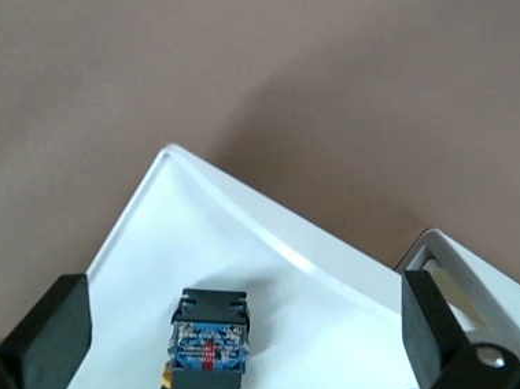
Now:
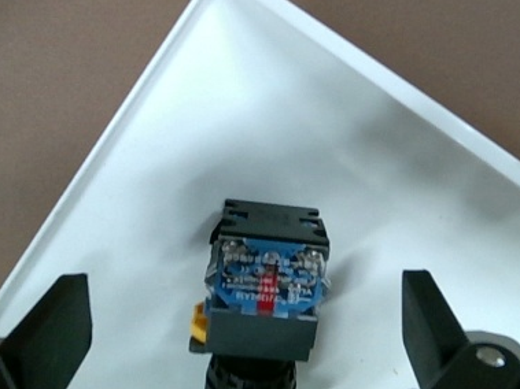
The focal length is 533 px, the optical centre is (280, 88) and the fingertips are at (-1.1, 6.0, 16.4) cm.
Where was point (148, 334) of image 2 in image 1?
[136, 382]
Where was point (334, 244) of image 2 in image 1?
[254, 319]
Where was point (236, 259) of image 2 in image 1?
[187, 335]
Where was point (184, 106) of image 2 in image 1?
[152, 231]
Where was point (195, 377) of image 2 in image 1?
out of view
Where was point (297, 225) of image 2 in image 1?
[227, 309]
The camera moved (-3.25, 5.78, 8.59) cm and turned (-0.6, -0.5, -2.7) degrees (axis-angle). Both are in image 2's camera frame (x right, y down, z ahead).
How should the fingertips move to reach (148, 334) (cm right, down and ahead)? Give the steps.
Same point in image 1: (136, 382)
Lens distortion: small, but the point shifts too little to triangulate reliably
Depth ≈ 18.8 cm
Right of the camera = (x - centre x) × depth / focal length = (148 - 280) × 18.8 / 533 = -4.7 cm
Down from the camera = (y - centre y) × depth / focal length = (334 - 88) × 18.8 / 533 = 8.7 cm
From the fingertips = (right, down, depth) - fingertips = (-4.7, 8.7, 18.8) - (-1.1, 6.0, 16.4) = (-3.6, 2.7, 2.4) cm
If I closed now, would that point be between the fingertips? no
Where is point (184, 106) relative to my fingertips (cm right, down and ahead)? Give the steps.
Same point in image 1: (152, 231)
Lens distortion: small
With the camera's turn undone = (152, 231) rotated by (0.6, 0.5, 2.7) degrees = (151, 219)
Disparity in y = 219 - 106 = 113 px
Pixels from centre = 219 - 88 = 131 px
Depth = (focal length × move down - pixels from centre × move ahead) / disparity = (533 × 5.78 - 131 × 8.59) / 113 = (3080.74 - 1125.29) / 113 = 1955.45 / 113 = 17.3 cm
Right of the camera = (x - centre x) × depth / focal length = (184 - 280) × 17.3 / 533 = -3.1 cm
Down from the camera = (y - centre y) × depth / focal length = (106 - 88) × 17.3 / 533 = 0.6 cm
From the fingertips = (right, down, depth) - fingertips = (-3.1, 0.6, 17.3) - (-1.1, 6.0, 16.4) = (-2.0, -5.4, 0.9) cm
If I closed now, would that point be between the fingertips? no
